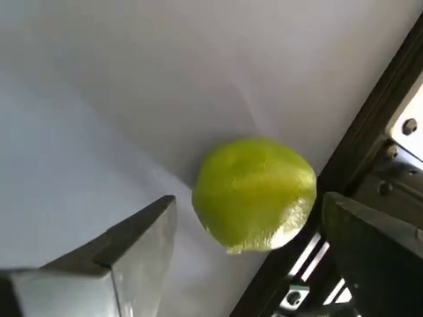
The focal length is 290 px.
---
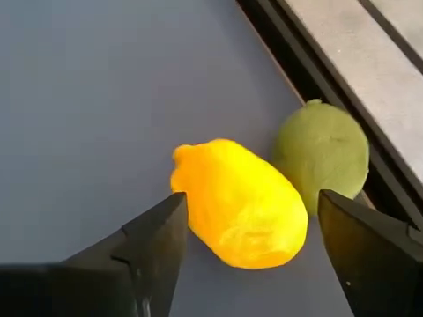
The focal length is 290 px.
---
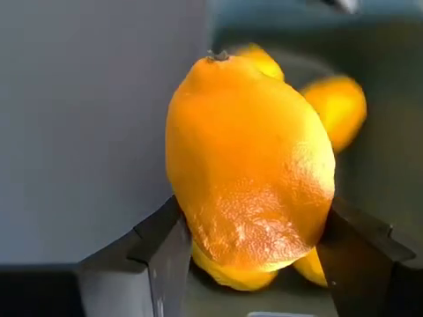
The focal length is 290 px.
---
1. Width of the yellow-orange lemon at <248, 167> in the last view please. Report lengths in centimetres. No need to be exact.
5
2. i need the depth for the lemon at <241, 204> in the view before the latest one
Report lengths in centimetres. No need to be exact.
12
